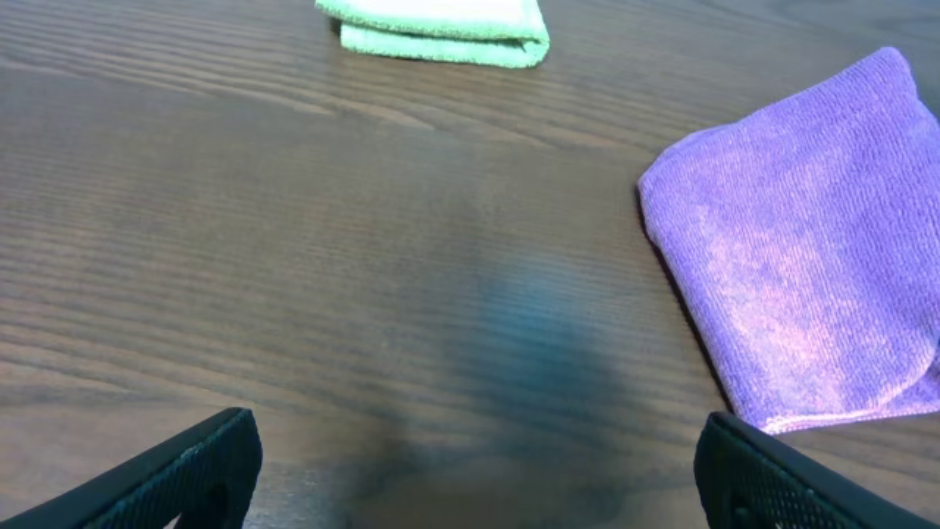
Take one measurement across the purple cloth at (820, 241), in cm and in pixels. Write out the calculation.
True size ~ 17.0 cm
Edges: (762, 111), (898, 415)
Size in pixels = sqrt((898 - 762)**2 + (415 - 111)**2) = 333 px
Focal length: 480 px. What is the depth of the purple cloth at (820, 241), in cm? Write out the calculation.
Distance = focal length * true size / size in pixels = 480 * 17.0 / 333 = 24.5 cm
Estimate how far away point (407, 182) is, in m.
0.27
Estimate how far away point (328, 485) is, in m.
0.18
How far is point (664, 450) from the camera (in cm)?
19.9
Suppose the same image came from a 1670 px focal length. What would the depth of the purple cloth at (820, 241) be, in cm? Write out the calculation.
Distance = focal length * true size / size in pixels = 1670 * 17.0 / 333 = 85.3 cm
